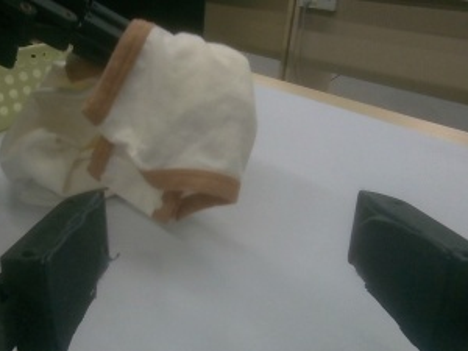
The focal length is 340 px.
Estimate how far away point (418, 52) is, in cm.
138.8
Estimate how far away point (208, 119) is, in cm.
19.1
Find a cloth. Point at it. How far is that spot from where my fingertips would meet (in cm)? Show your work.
Where the fingertips would meet: at (226, 207), depth ≈ 11.2 cm
Cloth: at (164, 148), depth ≈ 19.2 cm
Ahead = object depth - fingertip depth = 19.2 - 11.2 = 8.0 cm
Right of the fingertips ≈ -2.8 cm
Down from the fingertips ≈ -2.8 cm
Straight-line distance = √(ahead² + right² + down²) = √(8.0² + (-2.8)² + (-2.8)²) = 8.9 cm
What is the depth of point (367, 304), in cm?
19.7
